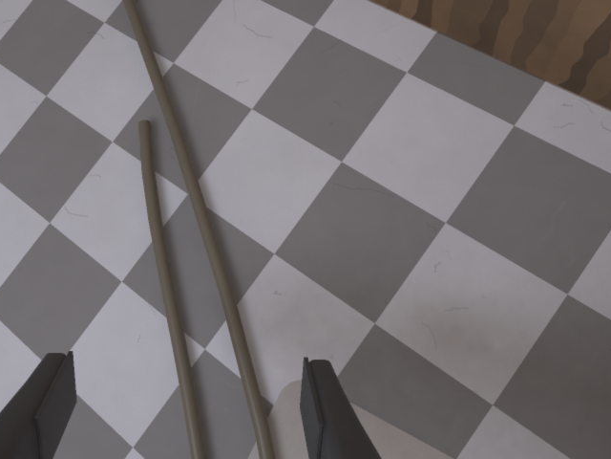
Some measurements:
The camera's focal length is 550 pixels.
Is my hand nearer to the spot at pixel (301, 309) or to the spot at pixel (563, 98)?
spot at pixel (301, 309)
